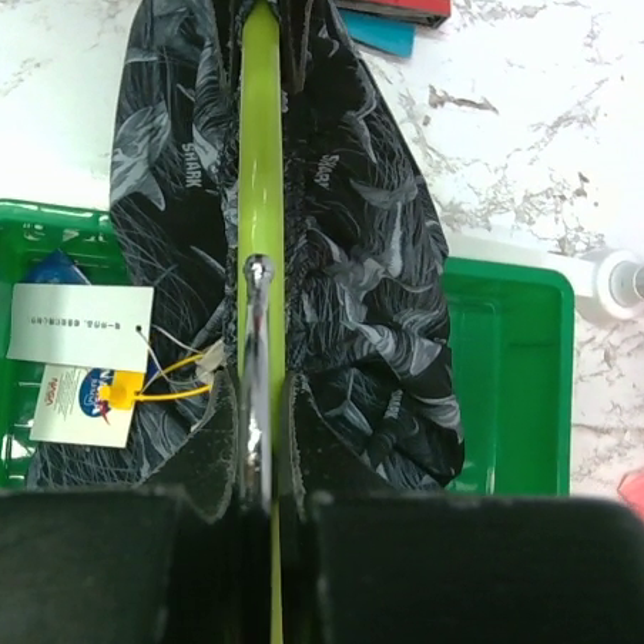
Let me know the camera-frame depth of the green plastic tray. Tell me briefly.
The green plastic tray is at a depth of 41.3cm.
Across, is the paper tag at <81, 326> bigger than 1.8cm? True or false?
True
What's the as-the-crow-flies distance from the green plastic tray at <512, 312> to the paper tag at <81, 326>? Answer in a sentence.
Taking depth into account, the green plastic tray at <512, 312> and the paper tag at <81, 326> are 30.2cm apart.
